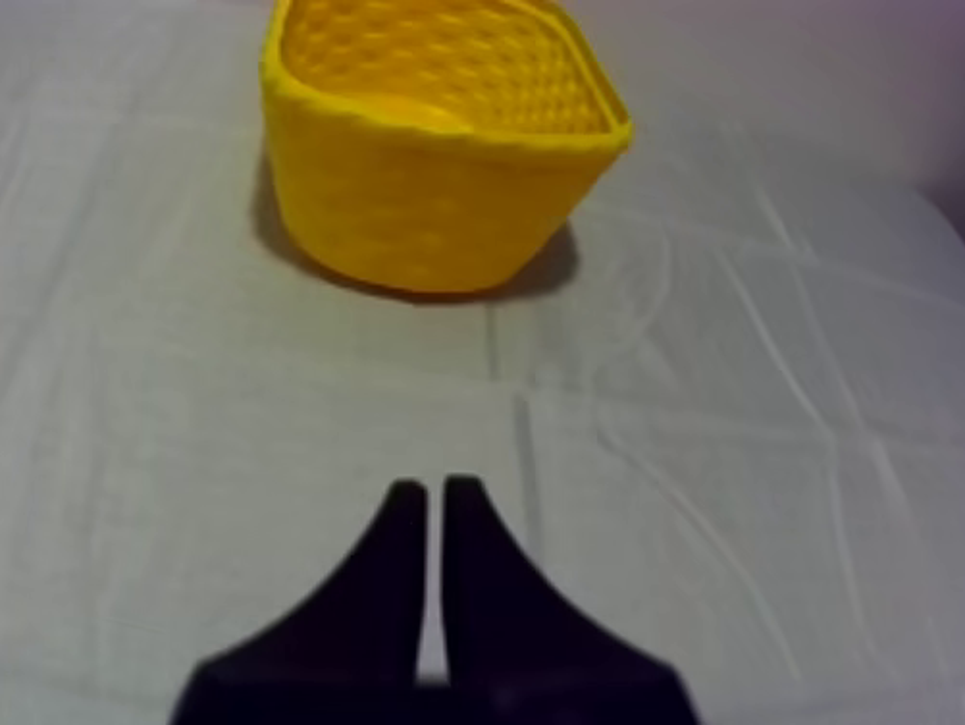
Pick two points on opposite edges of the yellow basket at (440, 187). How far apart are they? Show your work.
Physical size ≈ 16.0 cm
Edges: (268, 146), (625, 146)
Apparent size = 625 - 268 = 357 px
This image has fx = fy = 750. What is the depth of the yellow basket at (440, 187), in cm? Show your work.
Distance from the camera = focal length * physical size / apparent size = 750 * 16.0 / 357 = 33.6 cm
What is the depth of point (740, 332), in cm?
42.9
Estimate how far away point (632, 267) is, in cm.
44.1
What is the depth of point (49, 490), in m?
0.253
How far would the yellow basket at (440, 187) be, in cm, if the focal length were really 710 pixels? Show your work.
Distance from the camera = focal length * physical size / apparent size = 710 * 16.0 / 357 = 31.8 cm
